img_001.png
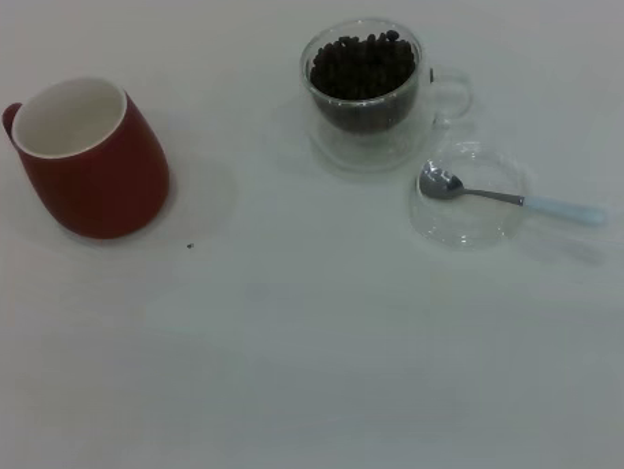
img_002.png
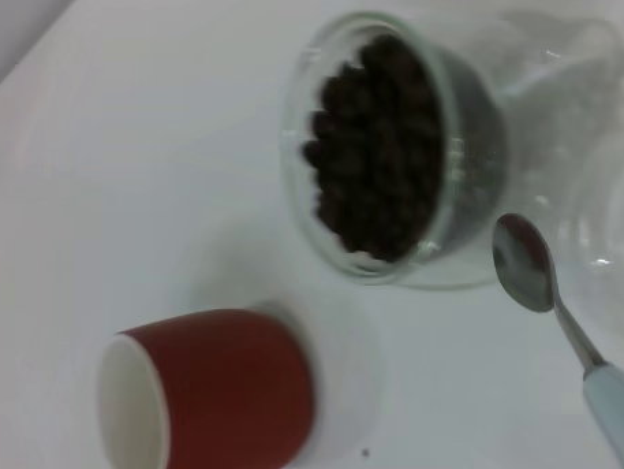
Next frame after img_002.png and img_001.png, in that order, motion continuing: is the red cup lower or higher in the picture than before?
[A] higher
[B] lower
[A] higher

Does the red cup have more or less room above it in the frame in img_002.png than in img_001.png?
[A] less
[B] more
[B] more

